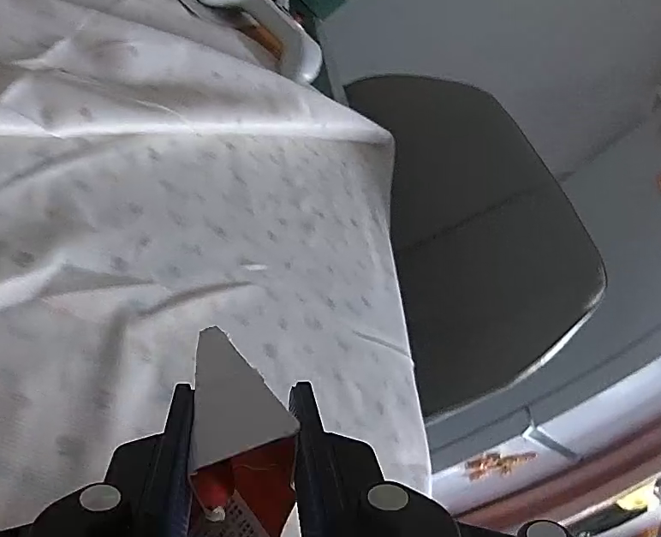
Say whether point x=532, y=483 sits closer to the lens than point x=307, y=56 does. True or false?
=> false
Say whether point x=506, y=268 sits closer to the lens than point x=357, y=327 does. True or false?
=> false
Say whether point x=513, y=349 sits closer to the lens than point x=112, y=204 does. True or false?
=> false
How far from point x=506, y=268 is point x=491, y=428, in centimeters?
=> ~60.5 cm
Now find how far point x=357, y=327 is from point x=307, y=56. In centimeters, please.
=> ~30.0 cm
At what distance from the camera does point x=491, y=428 appear, in centimeters?
=> ~111.6 cm
What's the distance between point x=513, y=349 and point x=112, y=204, in centimeters?
=> ~47.6 cm
